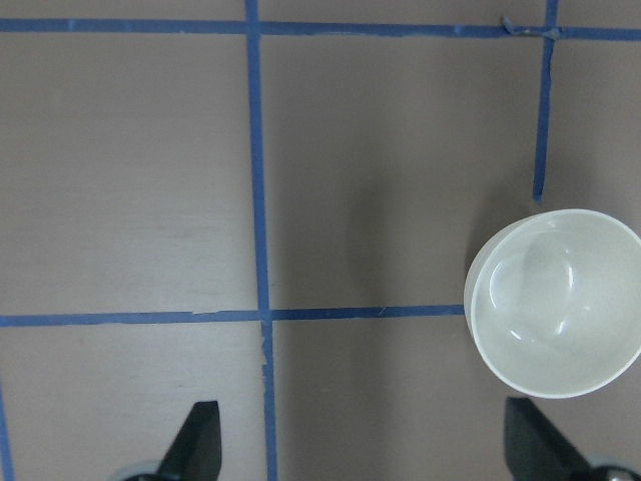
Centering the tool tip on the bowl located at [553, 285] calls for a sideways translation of 193 millimetres to the right.
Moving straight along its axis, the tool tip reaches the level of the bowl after 261 millimetres.
